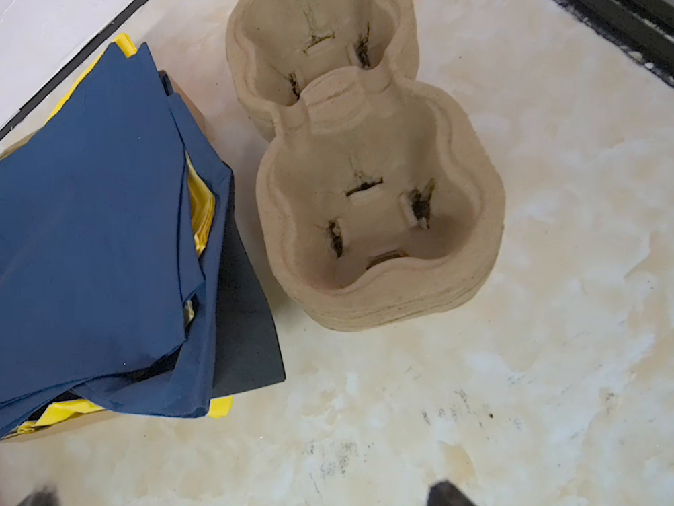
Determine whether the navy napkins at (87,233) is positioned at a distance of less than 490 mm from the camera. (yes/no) yes
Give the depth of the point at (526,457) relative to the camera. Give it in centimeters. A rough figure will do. 26 cm
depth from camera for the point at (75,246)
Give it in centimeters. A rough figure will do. 29 cm
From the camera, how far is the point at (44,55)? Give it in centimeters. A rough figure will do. 43 cm
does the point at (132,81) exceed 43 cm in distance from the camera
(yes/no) no
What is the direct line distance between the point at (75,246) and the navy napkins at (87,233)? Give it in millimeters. 13 mm
